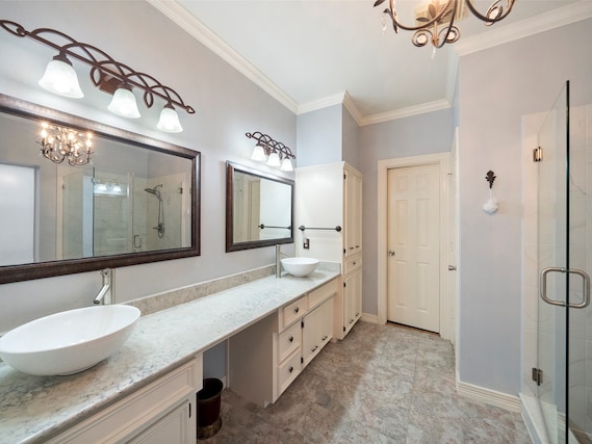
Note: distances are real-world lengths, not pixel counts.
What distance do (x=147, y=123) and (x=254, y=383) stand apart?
6.15 feet

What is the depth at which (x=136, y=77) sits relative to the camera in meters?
1.33

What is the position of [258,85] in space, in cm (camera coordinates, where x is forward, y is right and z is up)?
(219, -36, 130)

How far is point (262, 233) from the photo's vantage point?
2.24 m

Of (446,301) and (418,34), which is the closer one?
(418,34)

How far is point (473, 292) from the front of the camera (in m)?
1.75

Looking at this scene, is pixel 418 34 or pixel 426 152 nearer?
pixel 418 34

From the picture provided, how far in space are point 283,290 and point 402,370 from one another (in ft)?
4.29

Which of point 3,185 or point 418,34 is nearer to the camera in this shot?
point 3,185

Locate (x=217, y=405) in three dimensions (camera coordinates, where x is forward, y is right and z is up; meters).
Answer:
(1.46, -0.49, -1.16)

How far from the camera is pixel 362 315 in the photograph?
3.05 metres

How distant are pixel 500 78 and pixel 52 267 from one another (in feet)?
9.63

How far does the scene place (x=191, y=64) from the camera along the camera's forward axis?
1.63 meters

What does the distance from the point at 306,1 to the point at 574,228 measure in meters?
2.14

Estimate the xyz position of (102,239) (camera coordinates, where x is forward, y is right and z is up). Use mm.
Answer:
(1189, -1002, -92)

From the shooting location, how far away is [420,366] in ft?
6.93

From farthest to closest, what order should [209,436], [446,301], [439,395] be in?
[446,301]
[439,395]
[209,436]

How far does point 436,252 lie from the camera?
2.77m

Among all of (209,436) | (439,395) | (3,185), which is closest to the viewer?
(3,185)

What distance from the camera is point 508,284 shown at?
1.66m

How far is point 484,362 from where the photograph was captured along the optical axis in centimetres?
173

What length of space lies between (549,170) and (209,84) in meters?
2.37

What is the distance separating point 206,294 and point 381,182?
2.40m
